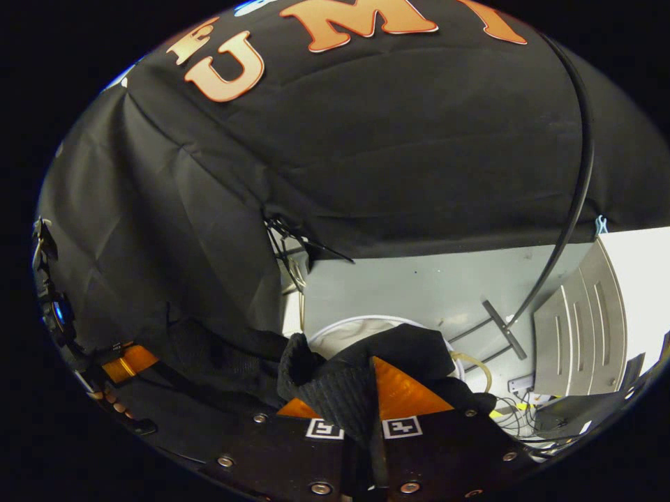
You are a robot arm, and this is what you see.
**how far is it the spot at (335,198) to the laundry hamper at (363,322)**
around 599 mm

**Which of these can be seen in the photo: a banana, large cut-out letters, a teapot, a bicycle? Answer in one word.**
Letters

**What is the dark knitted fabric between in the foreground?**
The gripper's orange fingers

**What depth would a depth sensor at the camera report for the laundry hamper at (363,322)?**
around 497 mm

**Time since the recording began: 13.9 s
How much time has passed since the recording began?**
13.9 seconds

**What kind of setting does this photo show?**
It shows an indoor work area with black fabric hung up as a backdrop.

